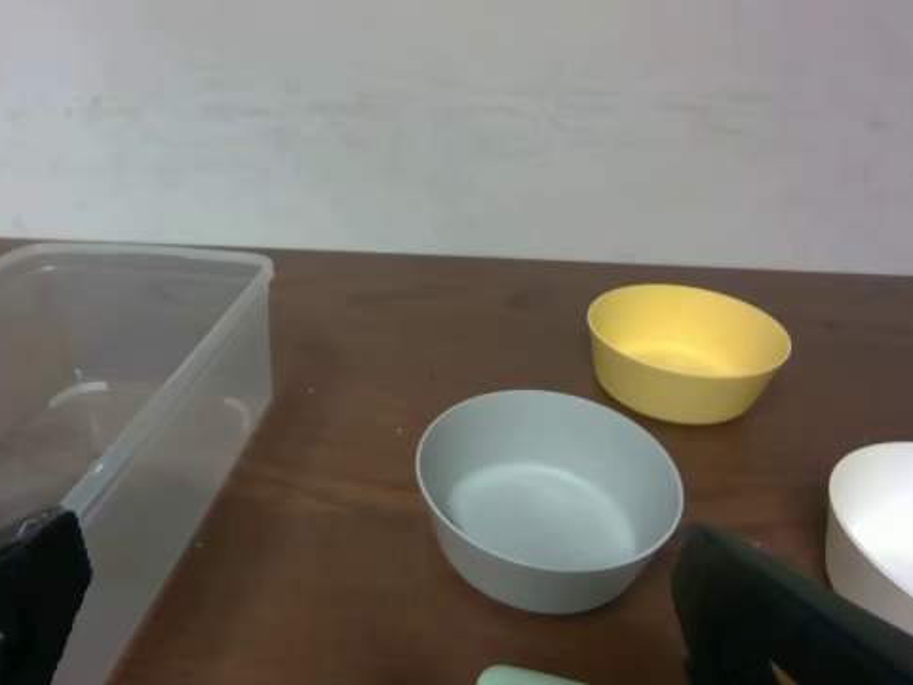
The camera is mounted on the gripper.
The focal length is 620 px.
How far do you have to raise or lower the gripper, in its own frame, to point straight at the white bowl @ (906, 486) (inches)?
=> down 4
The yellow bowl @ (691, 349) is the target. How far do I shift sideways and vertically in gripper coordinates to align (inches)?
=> right 9, then down 5
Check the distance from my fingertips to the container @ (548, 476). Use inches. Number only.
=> 11
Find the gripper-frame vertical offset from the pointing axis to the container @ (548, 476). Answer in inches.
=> down 6
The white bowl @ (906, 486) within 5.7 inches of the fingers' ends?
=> No
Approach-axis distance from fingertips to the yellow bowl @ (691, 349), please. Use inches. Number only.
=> 13
